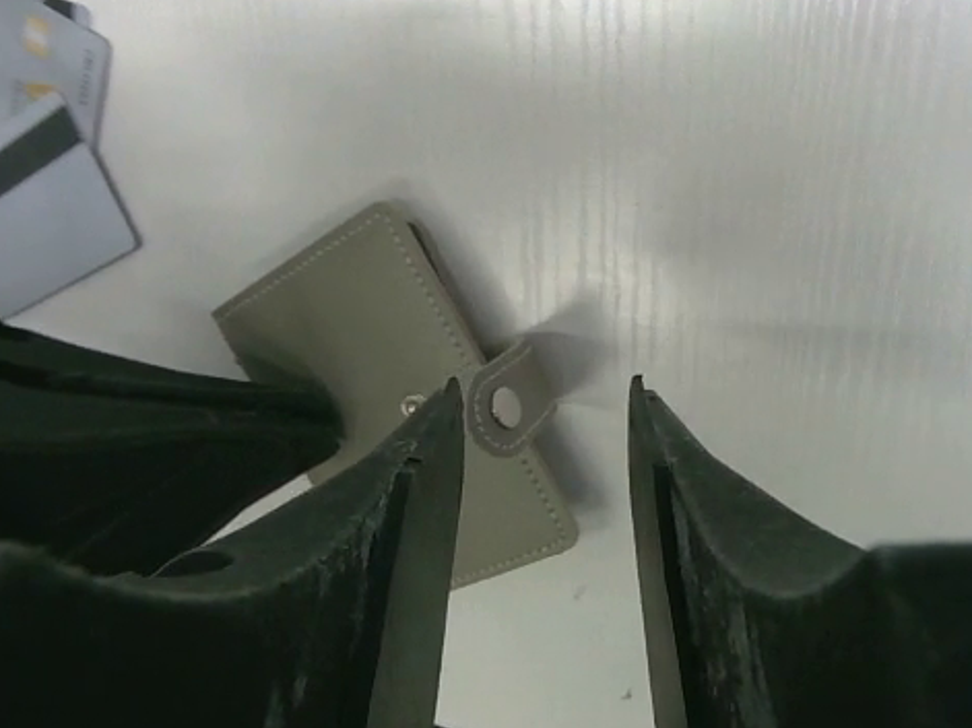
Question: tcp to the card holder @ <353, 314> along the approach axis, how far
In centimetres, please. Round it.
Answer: Around 6 cm forward.

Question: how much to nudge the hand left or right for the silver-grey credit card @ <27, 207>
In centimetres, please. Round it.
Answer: 18 cm left, approximately.

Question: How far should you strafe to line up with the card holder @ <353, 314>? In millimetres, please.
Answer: About 53 mm left.

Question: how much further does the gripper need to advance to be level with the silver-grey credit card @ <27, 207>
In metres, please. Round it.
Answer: 0.12 m in the pointing direction.

